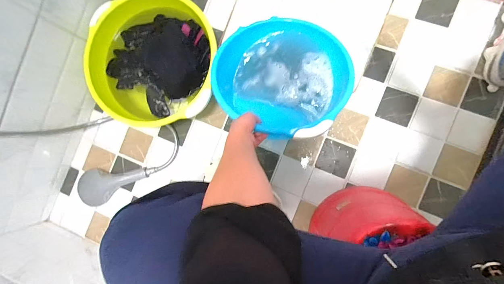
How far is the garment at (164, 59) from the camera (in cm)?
65.1
